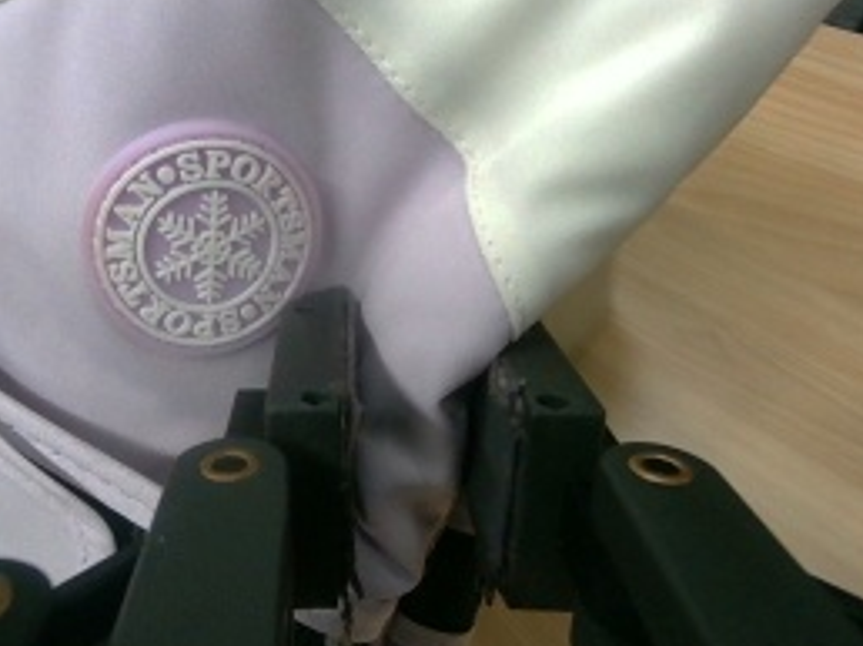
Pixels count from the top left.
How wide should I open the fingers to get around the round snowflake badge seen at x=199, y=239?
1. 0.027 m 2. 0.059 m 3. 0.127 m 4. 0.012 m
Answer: 1.
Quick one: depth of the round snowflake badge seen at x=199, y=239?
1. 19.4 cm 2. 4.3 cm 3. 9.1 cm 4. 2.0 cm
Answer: 3.
